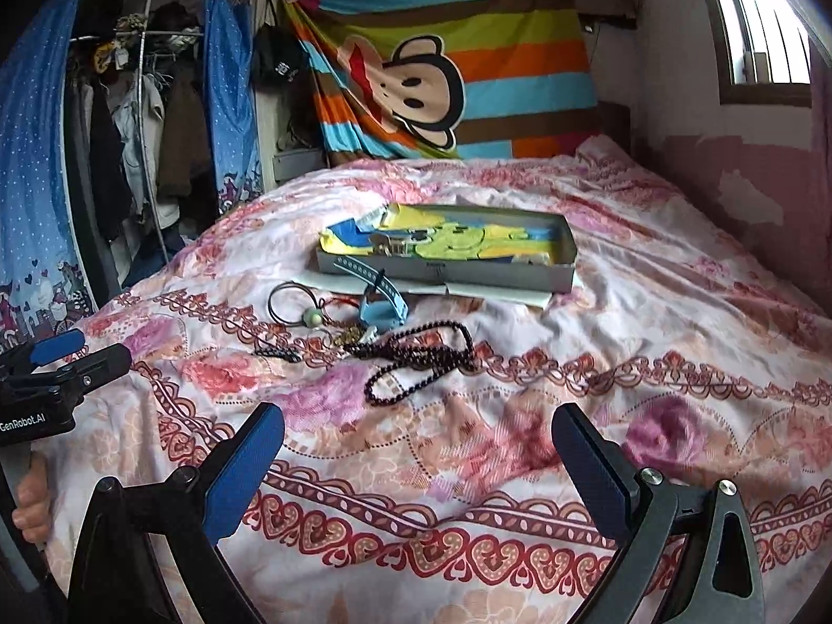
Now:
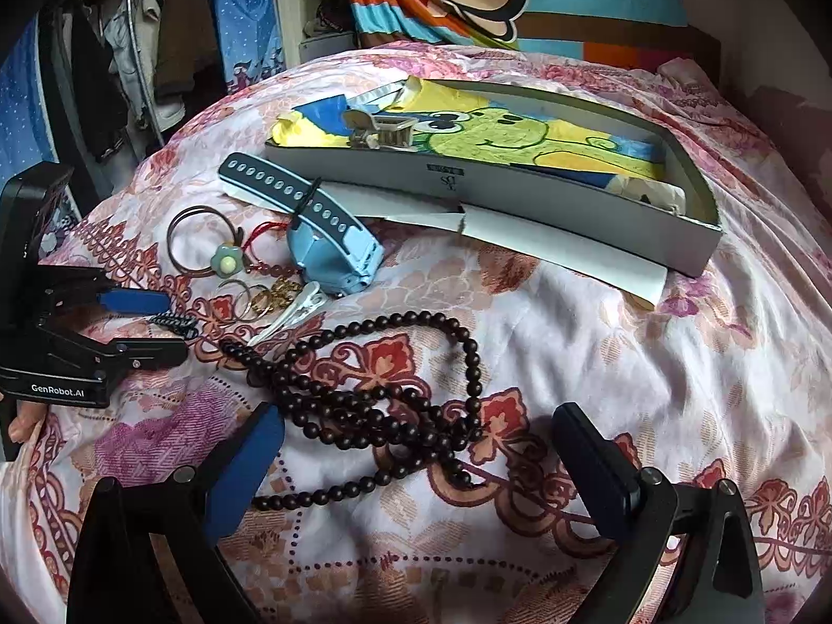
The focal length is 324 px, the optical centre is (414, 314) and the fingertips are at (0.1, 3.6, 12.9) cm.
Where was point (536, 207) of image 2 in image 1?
[482, 277]
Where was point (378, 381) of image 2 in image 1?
[428, 347]
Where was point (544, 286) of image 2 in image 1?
[488, 307]
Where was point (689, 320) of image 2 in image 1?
[561, 308]
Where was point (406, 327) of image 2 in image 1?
[434, 328]
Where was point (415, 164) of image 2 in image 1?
[417, 263]
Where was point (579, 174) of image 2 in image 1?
[503, 258]
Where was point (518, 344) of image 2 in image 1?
[482, 328]
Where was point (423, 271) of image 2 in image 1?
[431, 313]
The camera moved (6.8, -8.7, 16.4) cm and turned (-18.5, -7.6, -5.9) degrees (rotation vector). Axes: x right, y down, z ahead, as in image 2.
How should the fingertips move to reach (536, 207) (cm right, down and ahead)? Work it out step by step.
Match in image 1: (482, 277)
Lens distortion: too large to triangulate
Depth ≈ 16.4 cm
Right of the camera ≈ 6.7 cm
Down from the camera ≈ -5.9 cm
From the fingertips = (right, down, depth) − fingertips = (6.7, -5.9, 16.4) − (0.1, 3.6, 12.9) = (6.6, -9.5, 3.5) cm
Is that point where the fingertips would close? no
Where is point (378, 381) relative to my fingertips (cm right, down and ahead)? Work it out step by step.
Match in image 1: (428, 347)
Lens distortion: small
Corrected for the turn = (428, 347) rotated by (18.5, 7.6, 5.9) degrees = (474, 244)
Shift in y = 244 − 381 = -137 px
Pixels from centre = 244 − 314 = -70 px
Depth = (focal length × move down − pixels from centre × move ahead) ÷ shift = (324 × (-8.7) − (-70) × 16.4) ÷ (-137) = (-2818.8 − (-1148)) ÷ (-137) = -1670.8 ÷ (-137) = 12.2 cm
Right of the camera = (x − centre x) × depth ÷ focal length = (378 − 414) × 12.2 ÷ 324 = -1.4 cm
Down from the camera = (y − centre y) × depth ÷ focal length = (381 − 314) × 12.2 ÷ 324 = 2.5 cm
From the fingertips = (right, down, depth) − fingertips = (-1.4, 2.5, 12.2) − (0.1, 3.6, 12.9) = (-1.5, -1.1, -0.7) cm
Is that point where the fingertips would close? maybe
